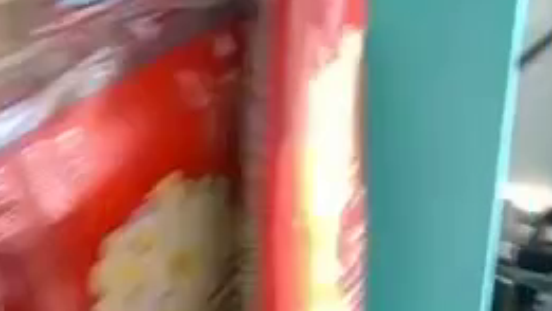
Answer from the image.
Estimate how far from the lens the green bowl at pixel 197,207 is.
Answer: not found
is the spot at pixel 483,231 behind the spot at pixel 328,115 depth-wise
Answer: yes
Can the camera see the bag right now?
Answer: yes
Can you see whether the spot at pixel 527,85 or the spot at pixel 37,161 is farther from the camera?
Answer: the spot at pixel 527,85
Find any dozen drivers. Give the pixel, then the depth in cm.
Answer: no dozen drivers in this image
